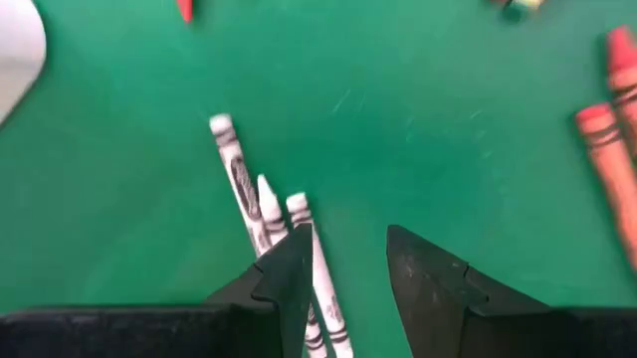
As viewed by the camera, the gripper fingers sit, relative to the red crayon near (595,118), on the left.
For the red crayon near (595,118) to get to the thin white paper-wrapped crayon near (297,205), it must be dragged across the image to the left.
Toward the red crayon near (595,118), the thin white paper-wrapped crayon near (297,205) must move in the image in this vertical direction: up.
